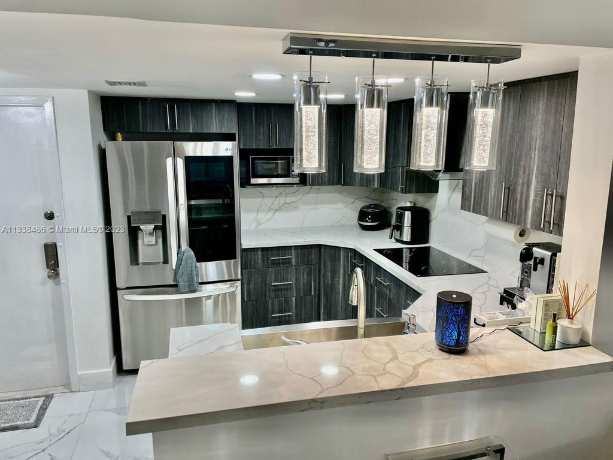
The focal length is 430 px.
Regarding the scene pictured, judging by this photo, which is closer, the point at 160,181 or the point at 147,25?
the point at 147,25

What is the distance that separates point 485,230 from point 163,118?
264 centimetres

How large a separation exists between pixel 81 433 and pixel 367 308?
230cm

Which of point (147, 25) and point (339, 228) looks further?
point (339, 228)

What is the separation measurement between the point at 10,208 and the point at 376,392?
2.93 m

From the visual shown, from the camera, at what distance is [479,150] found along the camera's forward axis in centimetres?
137

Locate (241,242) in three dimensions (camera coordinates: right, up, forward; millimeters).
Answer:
(-576, -109, 3846)

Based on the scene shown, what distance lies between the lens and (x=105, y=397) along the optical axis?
3178 mm

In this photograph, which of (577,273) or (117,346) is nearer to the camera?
(577,273)

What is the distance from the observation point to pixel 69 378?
3279 mm

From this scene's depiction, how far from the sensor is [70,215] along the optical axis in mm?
3080

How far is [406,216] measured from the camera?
388 cm

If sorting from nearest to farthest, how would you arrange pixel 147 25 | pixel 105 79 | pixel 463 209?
1. pixel 147 25
2. pixel 105 79
3. pixel 463 209

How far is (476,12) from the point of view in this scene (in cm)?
98

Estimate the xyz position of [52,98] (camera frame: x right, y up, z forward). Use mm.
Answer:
(-1714, 888, 2930)

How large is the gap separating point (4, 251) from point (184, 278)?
1.25m

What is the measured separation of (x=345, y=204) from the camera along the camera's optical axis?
4.70 meters

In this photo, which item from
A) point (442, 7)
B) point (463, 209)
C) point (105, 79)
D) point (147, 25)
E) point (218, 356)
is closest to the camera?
point (442, 7)

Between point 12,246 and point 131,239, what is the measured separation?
2.60 feet

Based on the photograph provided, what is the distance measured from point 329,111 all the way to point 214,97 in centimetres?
118

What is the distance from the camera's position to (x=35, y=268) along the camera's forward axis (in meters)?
3.13

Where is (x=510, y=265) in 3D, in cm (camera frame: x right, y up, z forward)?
(141, -25, 299)

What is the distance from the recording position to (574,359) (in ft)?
5.13
